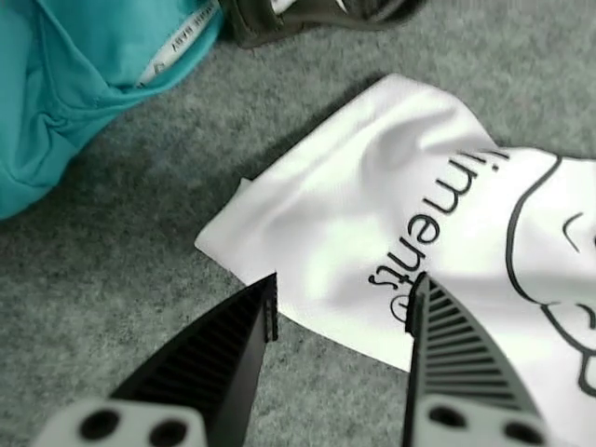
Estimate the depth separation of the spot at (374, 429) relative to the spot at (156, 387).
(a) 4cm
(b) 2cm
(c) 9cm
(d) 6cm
c

